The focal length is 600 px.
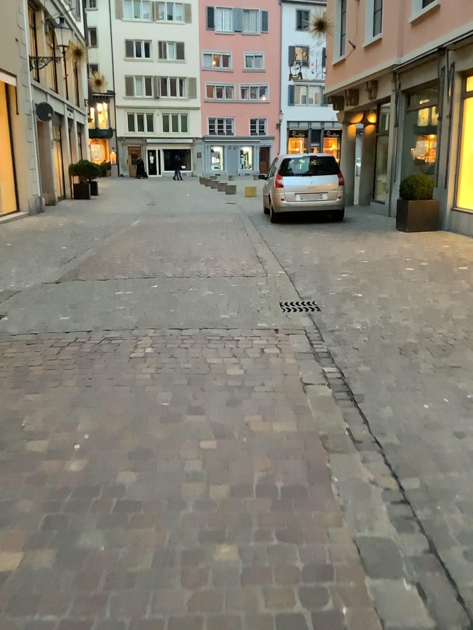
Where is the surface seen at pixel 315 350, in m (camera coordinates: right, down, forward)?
(0.53, 0.24, 4.07)

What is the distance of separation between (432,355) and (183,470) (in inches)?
79.7

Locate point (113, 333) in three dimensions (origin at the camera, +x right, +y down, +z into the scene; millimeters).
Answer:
(-915, 136, 4473)

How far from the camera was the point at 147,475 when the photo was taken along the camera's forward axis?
8.30 ft

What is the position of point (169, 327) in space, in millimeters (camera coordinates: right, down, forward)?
(-507, 96, 4552)

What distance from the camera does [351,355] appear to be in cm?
396

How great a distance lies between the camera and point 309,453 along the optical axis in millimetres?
2728

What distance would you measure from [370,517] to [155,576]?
2.69 ft

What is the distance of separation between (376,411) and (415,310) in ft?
6.05

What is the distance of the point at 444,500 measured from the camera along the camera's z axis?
2.34 meters

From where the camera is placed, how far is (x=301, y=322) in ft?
15.2

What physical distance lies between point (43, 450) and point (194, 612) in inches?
50.3

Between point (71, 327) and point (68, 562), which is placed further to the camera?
point (71, 327)

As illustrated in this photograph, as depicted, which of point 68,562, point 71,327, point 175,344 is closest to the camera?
point 68,562

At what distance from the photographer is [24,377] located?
3686mm

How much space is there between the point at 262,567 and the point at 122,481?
773 mm

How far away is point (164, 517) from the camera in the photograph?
2.24 meters

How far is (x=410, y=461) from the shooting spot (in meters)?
2.64

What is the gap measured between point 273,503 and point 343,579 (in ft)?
1.58

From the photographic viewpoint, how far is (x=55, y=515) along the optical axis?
2267 mm

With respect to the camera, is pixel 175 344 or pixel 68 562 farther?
pixel 175 344

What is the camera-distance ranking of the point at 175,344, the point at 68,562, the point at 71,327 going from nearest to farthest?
the point at 68,562
the point at 175,344
the point at 71,327
